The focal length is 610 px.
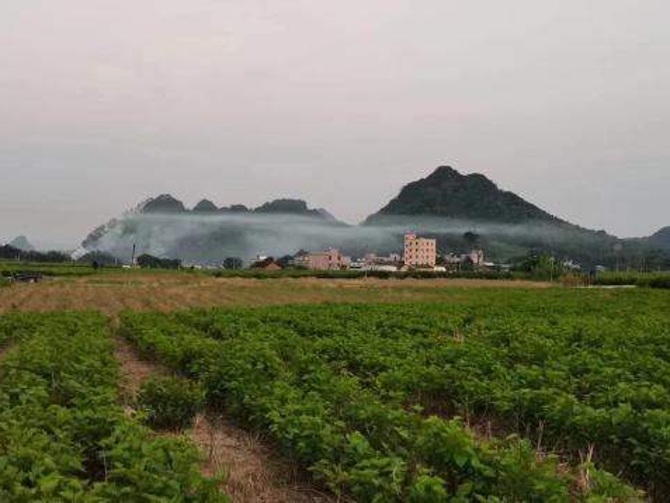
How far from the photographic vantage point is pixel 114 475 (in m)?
5.40

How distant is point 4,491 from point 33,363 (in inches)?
220

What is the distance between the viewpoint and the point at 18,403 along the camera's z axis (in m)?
7.93

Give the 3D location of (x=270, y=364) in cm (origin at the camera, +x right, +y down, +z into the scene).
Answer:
(-105, 186, 1011)

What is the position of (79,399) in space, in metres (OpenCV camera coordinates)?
(-3.11, 1.81, 7.62)

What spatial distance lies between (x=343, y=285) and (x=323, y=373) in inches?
1789

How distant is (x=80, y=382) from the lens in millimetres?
8839

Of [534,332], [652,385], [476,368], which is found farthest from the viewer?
[534,332]

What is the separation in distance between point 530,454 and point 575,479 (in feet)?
2.26

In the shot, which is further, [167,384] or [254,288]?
[254,288]

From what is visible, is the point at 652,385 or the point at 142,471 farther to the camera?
the point at 652,385

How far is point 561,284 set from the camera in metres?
67.6

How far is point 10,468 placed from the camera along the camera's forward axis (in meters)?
4.97

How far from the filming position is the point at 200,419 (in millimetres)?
8690

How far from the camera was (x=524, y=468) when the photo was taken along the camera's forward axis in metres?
4.91

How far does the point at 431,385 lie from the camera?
9209mm

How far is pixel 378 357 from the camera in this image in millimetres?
10985

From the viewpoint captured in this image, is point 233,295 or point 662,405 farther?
point 233,295

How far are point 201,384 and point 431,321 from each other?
37.8 feet

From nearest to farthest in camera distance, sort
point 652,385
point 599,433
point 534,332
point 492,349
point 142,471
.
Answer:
point 142,471
point 599,433
point 652,385
point 492,349
point 534,332

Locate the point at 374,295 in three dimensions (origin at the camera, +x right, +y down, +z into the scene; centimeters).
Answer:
(283, 316, 4346)

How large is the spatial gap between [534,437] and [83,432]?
17.3 feet

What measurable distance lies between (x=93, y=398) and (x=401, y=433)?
3756 millimetres
